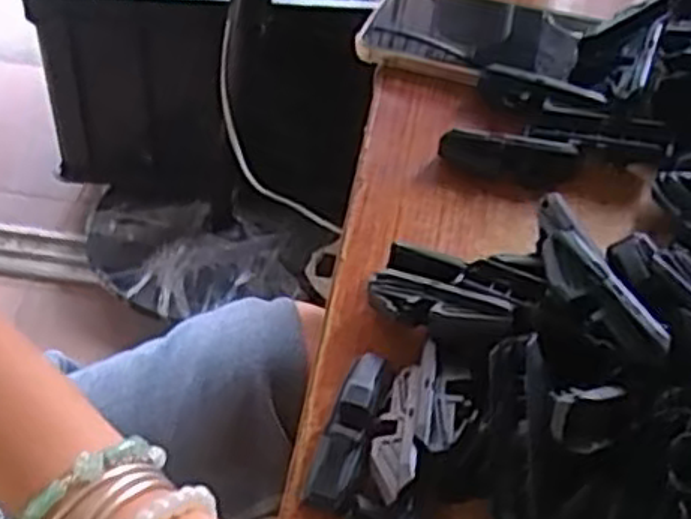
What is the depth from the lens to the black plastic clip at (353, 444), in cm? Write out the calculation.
Edge pixels: (373, 353), (323, 512)
Physical size across the line of sight ≈ 7.0 cm
Size in pixels = √((373 − 323)² + (512 − 353)²) = 167 px
Focal length ≈ 870 px
Depth = focal length × physical size ÷ size in pixels = 870 × 7.0 ÷ 167 = 36.5 cm
